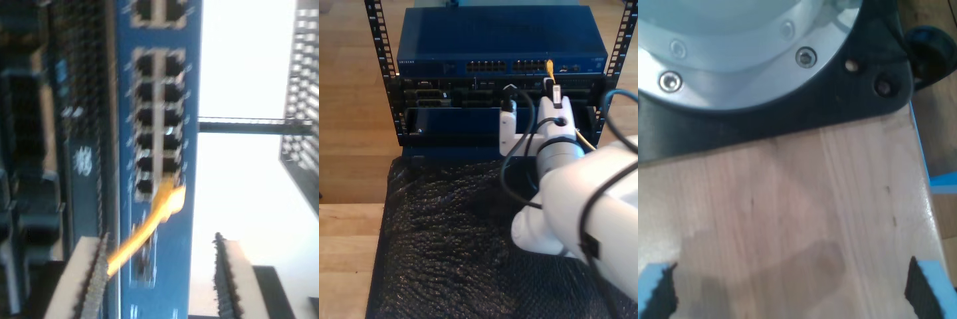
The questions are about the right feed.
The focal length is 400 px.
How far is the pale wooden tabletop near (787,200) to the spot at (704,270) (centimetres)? 4.5
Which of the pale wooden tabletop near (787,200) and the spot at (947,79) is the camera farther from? spot at (947,79)
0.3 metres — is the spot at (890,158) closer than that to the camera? yep
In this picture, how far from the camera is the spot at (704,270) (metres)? 0.169
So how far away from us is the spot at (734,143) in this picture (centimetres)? 16.5
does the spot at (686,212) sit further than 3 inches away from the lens yep
